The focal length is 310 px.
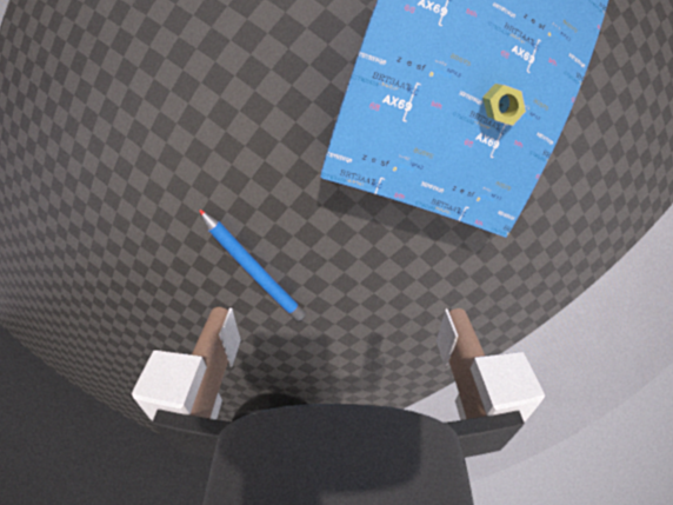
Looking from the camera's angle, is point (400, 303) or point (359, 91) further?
point (400, 303)

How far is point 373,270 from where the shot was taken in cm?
22.7

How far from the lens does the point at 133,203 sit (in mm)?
198

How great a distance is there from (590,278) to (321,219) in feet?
0.86

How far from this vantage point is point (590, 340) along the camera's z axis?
1.50 m

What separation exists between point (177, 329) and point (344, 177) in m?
0.23

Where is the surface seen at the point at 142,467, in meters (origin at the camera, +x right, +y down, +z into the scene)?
(-0.361, 0.397, 0.394)

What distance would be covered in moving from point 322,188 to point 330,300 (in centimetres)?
9.5

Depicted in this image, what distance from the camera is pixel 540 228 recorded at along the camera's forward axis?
20.3 centimetres

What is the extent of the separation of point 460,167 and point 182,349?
308mm

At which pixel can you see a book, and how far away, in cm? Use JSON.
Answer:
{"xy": [444, 79], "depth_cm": 13.1}

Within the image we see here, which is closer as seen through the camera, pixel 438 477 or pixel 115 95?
pixel 438 477

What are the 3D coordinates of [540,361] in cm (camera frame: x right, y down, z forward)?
(130.1, 70.3, 158.6)

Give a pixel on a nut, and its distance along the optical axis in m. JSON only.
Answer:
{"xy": [513, 107], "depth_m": 0.131}

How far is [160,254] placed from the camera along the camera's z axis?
22.4 centimetres

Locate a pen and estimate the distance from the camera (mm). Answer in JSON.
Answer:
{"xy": [252, 266], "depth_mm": 216}

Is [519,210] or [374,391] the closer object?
[519,210]

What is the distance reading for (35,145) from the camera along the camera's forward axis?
164 millimetres

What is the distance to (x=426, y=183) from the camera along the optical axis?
163mm

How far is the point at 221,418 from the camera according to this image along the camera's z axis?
1.256 ft
